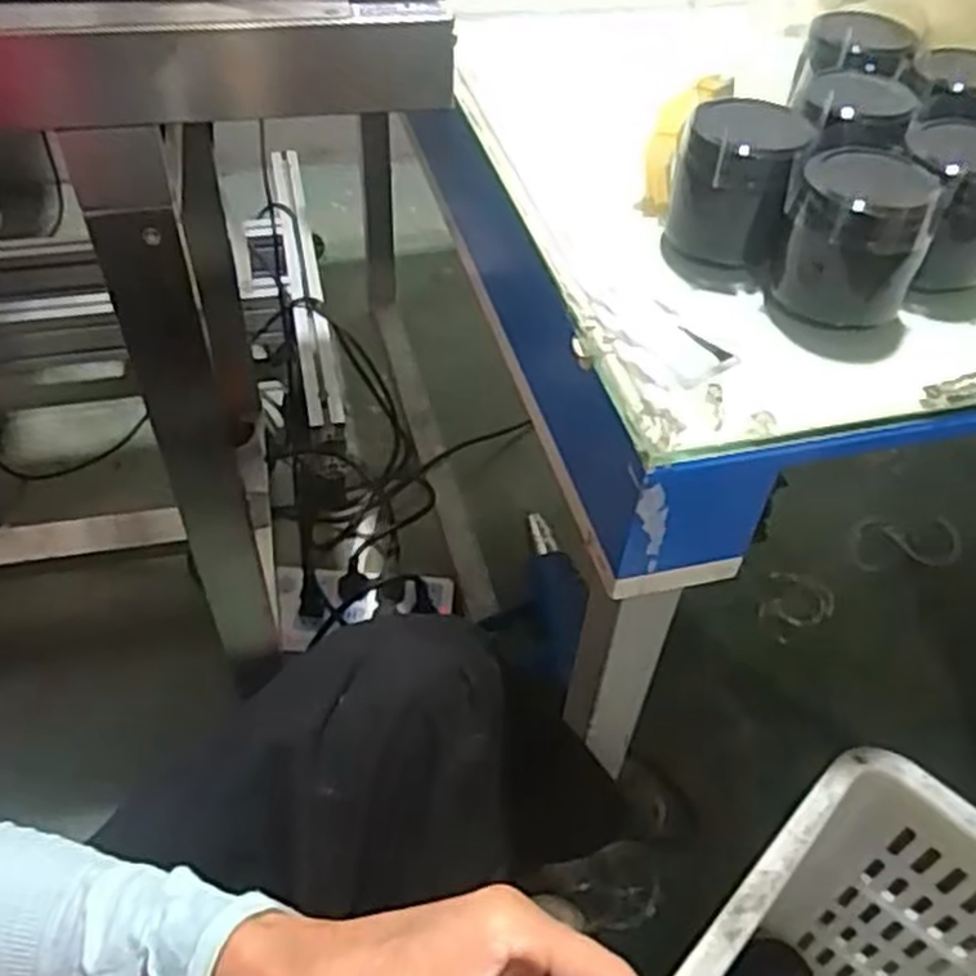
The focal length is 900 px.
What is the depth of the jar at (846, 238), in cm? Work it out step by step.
Edges: (880, 149), (833, 328)
Actual span ≈ 9.3 cm
Apparent span = sqrt((880 - 833)^2 + (328 - 149)^2) = 185 px
Distance = focal length * actual span / apparent span = 900 * 9.3 / 185 = 45.2 cm
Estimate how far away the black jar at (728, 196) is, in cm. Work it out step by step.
Edges: (763, 100), (707, 267)
Actual span ≈ 9.5 cm
Apparent span = sqrt((763 - 707)^2 + (267 - 100)^2) = 176 px
Distance = focal length * actual span / apparent span = 900 * 9.5 / 176 = 48.6 cm
